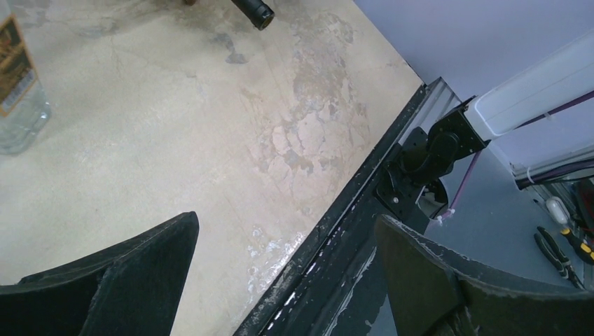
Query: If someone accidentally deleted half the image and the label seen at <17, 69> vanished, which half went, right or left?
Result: left
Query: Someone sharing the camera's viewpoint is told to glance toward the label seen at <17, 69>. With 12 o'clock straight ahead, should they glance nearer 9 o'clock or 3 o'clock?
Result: 9 o'clock
